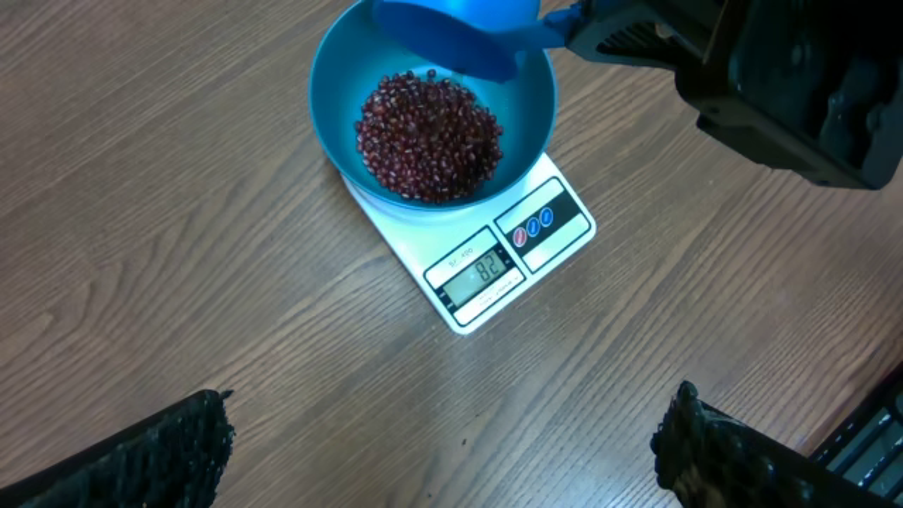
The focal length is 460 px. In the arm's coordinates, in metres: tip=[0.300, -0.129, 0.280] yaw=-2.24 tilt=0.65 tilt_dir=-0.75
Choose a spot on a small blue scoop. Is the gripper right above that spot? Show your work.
Small blue scoop: at (469, 34)
Where the gripper would land: (428, 361)
Error right in the image ≈ 0.015 m
Error up in the image ≈ 0.165 m
Image right, in the arm's axes = (cos(yaw), sin(yaw)) = (cos(-2.24), sin(-2.24)) = (-0.620, -0.784)
Image up, in the arm's axes = (-sin(yaw), cos(yaw)) = (0.784, -0.620)
Move = error right × image right + error up × image up = 0.015 × (-0.620, -0.784) + 0.165 × (0.784, -0.620) = (0.120, -0.114) m
New position = tip + move = (0.300, -0.129) + (0.120, -0.114) = (0.420, -0.243) m
Length of the move = √(0.120² + (-0.114)²) = 0.166 m
Lined up (within 0.02 m)? 0.166 ≥ 0.02, so no
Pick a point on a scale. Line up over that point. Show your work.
Scale: at (477, 251)
Where the gripper would land: (428, 361)
Error right in the image ≈ 0.038 m
Error up in the image ≈ 0.087 m
Image right, in the arm's axes = (cos(yaw), sin(yaw)) = (cos(-2.24), sin(-2.24)) = (-0.620, -0.784)
Image up, in the arm's axes = (-sin(yaw), cos(yaw)) = (0.784, -0.620)
Move = error right × image right + error up × image up = 0.038 × (-0.620, -0.784) + 0.087 × (0.784, -0.620) = (0.045, -0.084) m
New position = tip + move = (0.300, -0.129) + (0.045, -0.084) = (0.345, -0.213) m
Length of the move = √(0.045² + (-0.084)²) = 0.095 m
Lined up to begin with (within 0.02 m)? 0.095 ≥ 0.02, so no
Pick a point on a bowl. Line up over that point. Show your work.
Bowl: at (359, 57)
Where the gripper would land: (428, 361)
Error right in the image ≈ -0.057 m
Error up in the image ≈ 0.224 m
Image right, in the arm's axes = (cos(yaw), sin(yaw)) = (cos(-2.24), sin(-2.24)) = (-0.620, -0.784)
Image up, in the arm's axes = (-sin(yaw), cos(yaw)) = (0.784, -0.620)
Move = error right × image right + error up × image up = -0.057 × (-0.620, -0.784) + 0.224 × (0.784, -0.620) = (0.211, -0.094) m
New position = tip + move = (0.300, -0.129) + (0.211, -0.094) = (0.511, -0.223) m
Length of the move = √(0.211² + (-0.094)²) = 0.231 m
Lined up to begin with (within 0.02 m)? 0.231 ≥ 0.02, so no
